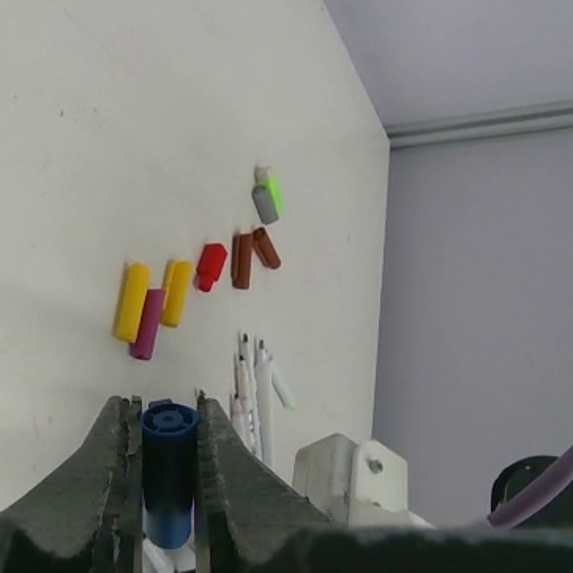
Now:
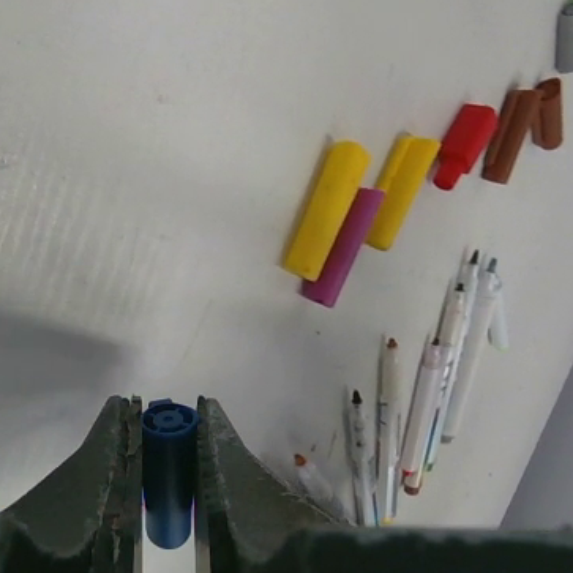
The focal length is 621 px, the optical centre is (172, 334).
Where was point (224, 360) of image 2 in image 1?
[91, 392]
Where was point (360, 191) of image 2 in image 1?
[149, 291]
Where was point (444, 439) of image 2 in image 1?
hidden
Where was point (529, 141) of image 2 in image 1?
[259, 264]
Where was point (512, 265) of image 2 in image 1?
[279, 347]
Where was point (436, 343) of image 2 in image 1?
[237, 397]
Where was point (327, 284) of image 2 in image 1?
[143, 345]
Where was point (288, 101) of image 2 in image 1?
[99, 244]
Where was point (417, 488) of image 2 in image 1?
hidden
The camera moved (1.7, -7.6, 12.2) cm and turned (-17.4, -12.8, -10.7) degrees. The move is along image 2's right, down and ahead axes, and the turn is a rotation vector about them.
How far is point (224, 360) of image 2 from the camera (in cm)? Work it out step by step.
In image 1: (91, 392)
Lens distortion: small
With the camera's turn undone = (91, 392) rotated by (17.4, 12.8, 10.7) degrees = (239, 199)
Shift in y = 199 - 360 = -161 px
Pixels from centre = 199 - 334 = -135 px
Depth = (focal length * move down - pixels from centre * move ahead) / shift = (621 * (-7.6) - (-135) * 12.2) / (-161) = (-4719.6 - (-1647)) / (-161) = -3072.6 / (-161) = 19.1 cm
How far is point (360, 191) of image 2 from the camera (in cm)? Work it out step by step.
In image 1: (149, 291)
Lens distortion: small
With the camera's turn undone = (149, 291) rotated by (17.4, 12.8, 10.7) degrees = (321, 98)
Shift in y = 98 - 191 = -93 px
Pixels from centre = 98 - 334 = -236 px
Depth = (focal length * move down - pixels from centre * move ahead) / shift = (621 * (-7.6) - (-236) * 12.2) / (-93) = (-4719.6 - (-2879.2)) / (-93) = -1840.4 / (-93) = 19.8 cm
